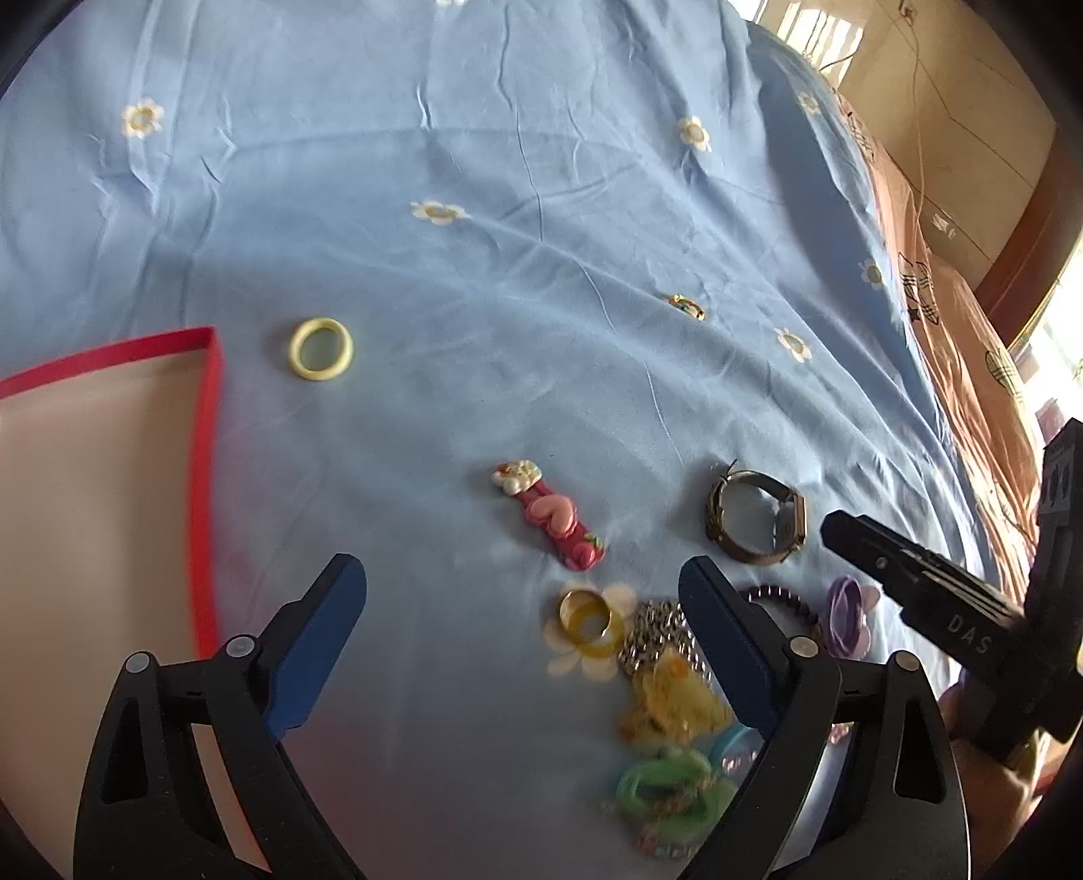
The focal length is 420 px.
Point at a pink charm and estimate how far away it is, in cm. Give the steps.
Pixel: (550, 512)
Edge pixels: (507, 462), (594, 563)
Span in the image = √((594 - 507)² + (563 - 462)²) = 133 px
Actual span ≈ 5.8 cm
Depth = focal length × actual span / span in the image = 420 × 5.8 / 133 = 18.3 cm
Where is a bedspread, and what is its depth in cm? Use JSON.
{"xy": [494, 187], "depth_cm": 31.4}
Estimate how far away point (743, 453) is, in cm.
22.5
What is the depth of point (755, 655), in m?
0.067
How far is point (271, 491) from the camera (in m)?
0.159
